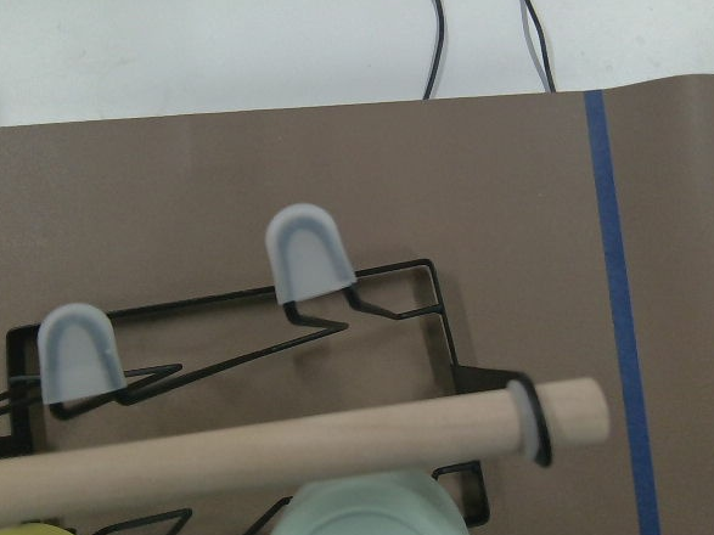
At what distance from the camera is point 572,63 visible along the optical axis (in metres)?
0.426

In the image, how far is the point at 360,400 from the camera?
0.292 metres

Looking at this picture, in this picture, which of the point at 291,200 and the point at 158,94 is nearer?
the point at 291,200

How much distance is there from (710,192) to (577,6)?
211 millimetres

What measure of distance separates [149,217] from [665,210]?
0.926 ft

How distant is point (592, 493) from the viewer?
0.281m

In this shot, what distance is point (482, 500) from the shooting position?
0.282 meters

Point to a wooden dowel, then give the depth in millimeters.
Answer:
[276, 450], 119 millimeters

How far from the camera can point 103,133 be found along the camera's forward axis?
32.7cm

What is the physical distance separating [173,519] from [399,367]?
13.8 centimetres

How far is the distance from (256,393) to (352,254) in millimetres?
89

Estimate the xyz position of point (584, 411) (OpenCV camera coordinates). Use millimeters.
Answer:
(47, 30, 116)

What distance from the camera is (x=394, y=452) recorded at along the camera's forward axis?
118 mm

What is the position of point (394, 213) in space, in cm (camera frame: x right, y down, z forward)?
(2.1, -3.0, 30.9)

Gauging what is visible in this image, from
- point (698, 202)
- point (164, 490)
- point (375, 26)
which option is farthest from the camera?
point (375, 26)

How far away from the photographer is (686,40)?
0.425 metres

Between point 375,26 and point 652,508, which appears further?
point 375,26

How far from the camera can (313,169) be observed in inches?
12.43
